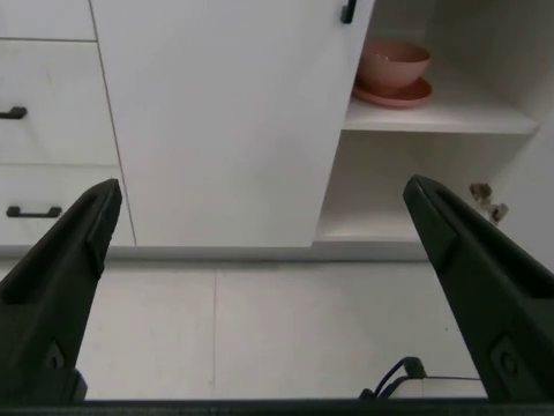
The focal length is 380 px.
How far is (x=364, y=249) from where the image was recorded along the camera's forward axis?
947 millimetres

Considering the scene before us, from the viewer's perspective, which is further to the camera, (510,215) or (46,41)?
(510,215)

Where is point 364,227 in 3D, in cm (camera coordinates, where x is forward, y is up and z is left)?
(89.6, -4.5, -19.8)

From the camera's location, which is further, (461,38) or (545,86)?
(461,38)

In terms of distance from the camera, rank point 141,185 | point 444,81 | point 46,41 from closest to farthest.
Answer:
point 46,41 → point 141,185 → point 444,81

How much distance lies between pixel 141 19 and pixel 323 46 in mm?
260

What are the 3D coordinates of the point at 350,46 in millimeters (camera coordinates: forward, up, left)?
(564, 232, -104)

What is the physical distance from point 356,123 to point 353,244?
339 millimetres

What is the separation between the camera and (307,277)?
912 mm

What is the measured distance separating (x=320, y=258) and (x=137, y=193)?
1.534 ft

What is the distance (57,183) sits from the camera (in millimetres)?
669

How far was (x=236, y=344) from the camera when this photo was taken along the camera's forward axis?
2.504ft

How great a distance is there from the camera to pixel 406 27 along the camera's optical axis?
3.531 ft

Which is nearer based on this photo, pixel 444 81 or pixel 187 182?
pixel 187 182

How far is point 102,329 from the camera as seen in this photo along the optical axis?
747mm

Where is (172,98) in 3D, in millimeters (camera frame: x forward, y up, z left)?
(589, 171, 164)

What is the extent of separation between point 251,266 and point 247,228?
0.165 meters

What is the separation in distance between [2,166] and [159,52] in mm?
366

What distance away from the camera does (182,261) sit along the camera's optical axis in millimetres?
896

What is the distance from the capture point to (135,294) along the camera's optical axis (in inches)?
32.21

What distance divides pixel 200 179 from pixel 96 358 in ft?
1.317

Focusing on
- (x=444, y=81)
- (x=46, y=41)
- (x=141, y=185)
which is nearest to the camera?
(x=46, y=41)

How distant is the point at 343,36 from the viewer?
0.555 metres
